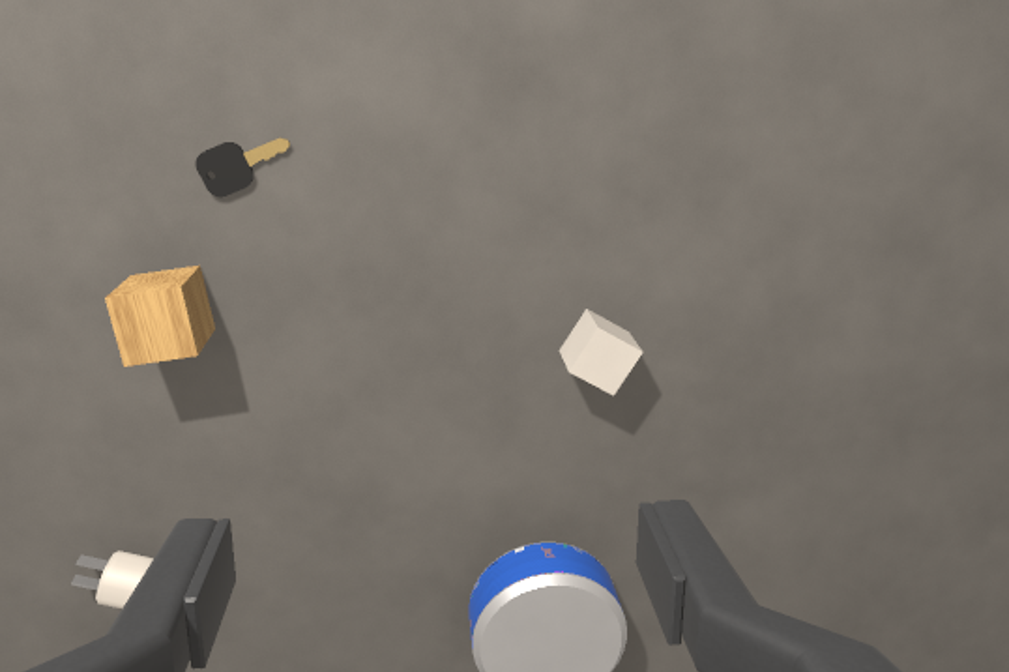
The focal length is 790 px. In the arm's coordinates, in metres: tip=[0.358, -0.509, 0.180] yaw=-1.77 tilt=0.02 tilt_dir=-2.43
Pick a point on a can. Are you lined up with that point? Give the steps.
Can: pixel (545, 622)
Going straight down, the gripper lands at: (422, 213)
Gap right in the picture ≈ 0.060 m
Gap up in the picture ≈ -0.216 m
Picture right, in the arm's axes = (cos(yaw), sin(yaw)) = (cos(-1.77), sin(-1.77)) = (-0.198, -0.980)
Picture up, in the arm's axes = (-sin(yaw), cos(yaw)) = (0.980, -0.198)
Move = gap right × picture right + gap up × picture up = 0.060 × (-0.198, -0.980) + (-0.216) × (0.980, -0.198) = (-0.224, -0.016) m
Goal = tip + move = (0.358, -0.509) + (-0.224, -0.016) = (0.134, -0.525) m
Length of the move = √((-0.224)² + (-0.016)²) = 0.225 m
Lined up (within 0.02 m)? 0.225 ≥ 0.02, so no
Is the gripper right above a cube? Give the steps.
Cube: pixel (161, 315)
Going straight down, the gripper lands at: (422, 213)
Gap right in the picture ≈ -0.119 m
Gap up in the picture ≈ -0.036 m
Picture right, in the arm's axes = (cos(yaw), sin(yaw)) = (cos(-1.77), sin(-1.77)) = (-0.198, -0.980)
Picture up, in the arm's axes = (-sin(yaw), cos(yaw)) = (0.980, -0.198)
Move = gap right × picture right + gap up × picture up = -0.119 × (-0.198, -0.980) + (-0.036) × (0.980, -0.198) = (-0.012, 0.124) m
Goal = tip + move = (0.358, -0.509) + (-0.012, 0.124) = (0.346, -0.385) m
Length of the move = √((-0.012)² + 0.124²) = 0.125 m
Lined up (within 0.02 m)? 0.125 ≥ 0.02, so no
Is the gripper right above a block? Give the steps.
Block: pixel (599, 352)
Going straight down, the gripper lands at: (422, 213)
Gap right in the picture ≈ 0.086 m
Gap up in the picture ≈ -0.065 m
Picture right, in the arm's axes = (cos(yaw), sin(yaw)) = (cos(-1.77), sin(-1.77)) = (-0.198, -0.980)
Picture up, in the arm's axes = (-sin(yaw), cos(yaw)) = (0.980, -0.198)
Move = gap right × picture right + gap up × picture up = 0.086 × (-0.198, -0.980) + (-0.065) × (0.980, -0.198) = (-0.081, -0.071) m
Goal = tip + move = (0.358, -0.509) + (-0.081, -0.071) = (0.277, -0.580) m
Length of the move = √((-0.081)² + (-0.071)²) = 0.108 m
Lined up (within 0.02 m)? 0.108 ≥ 0.02, so no
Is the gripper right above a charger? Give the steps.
Charger: pixel (115, 577)
Going straight down, the gripper lands at: (422, 213)
Gap right in the picture ≈ -0.163 m
Gap up in the picture ≈ -0.184 m
Picture right, in the arm's axes = (cos(yaw), sin(yaw)) = (cos(-1.77), sin(-1.77)) = (-0.198, -0.980)
Picture up, in the arm's axes = (-sin(yaw), cos(yaw)) = (0.980, -0.198)
Move = gap right × picture right + gap up × picture up = -0.163 × (-0.198, -0.980) + (-0.184) × (0.980, -0.198) = (-0.148, 0.196) m
Goal = tip + move = (0.358, -0.509) + (-0.148, 0.196) = (0.210, -0.313) m
Length of the move = √((-0.148)² + 0.196²) = 0.246 m
Lined up (within 0.02 m)? 0.246 ≥ 0.02, so no
